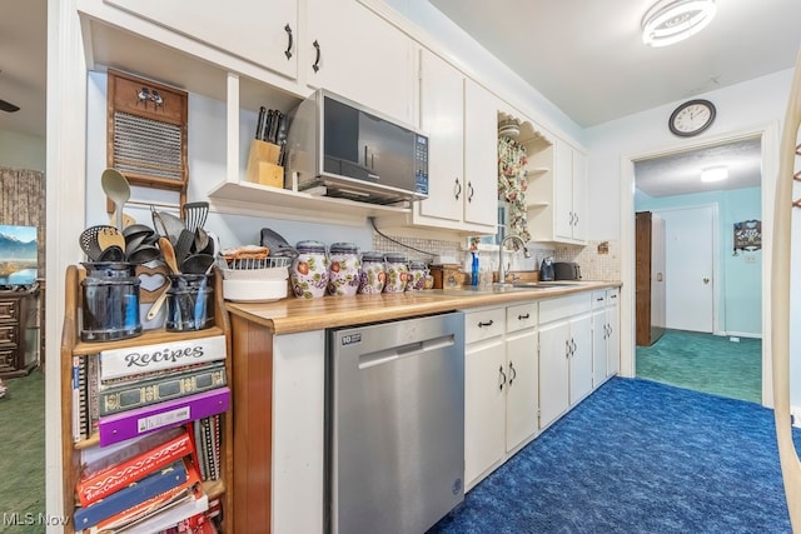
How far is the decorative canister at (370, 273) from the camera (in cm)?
162.8
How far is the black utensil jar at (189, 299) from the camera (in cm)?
104.7
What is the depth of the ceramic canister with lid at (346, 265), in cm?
151.2
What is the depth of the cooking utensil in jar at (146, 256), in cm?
103.2
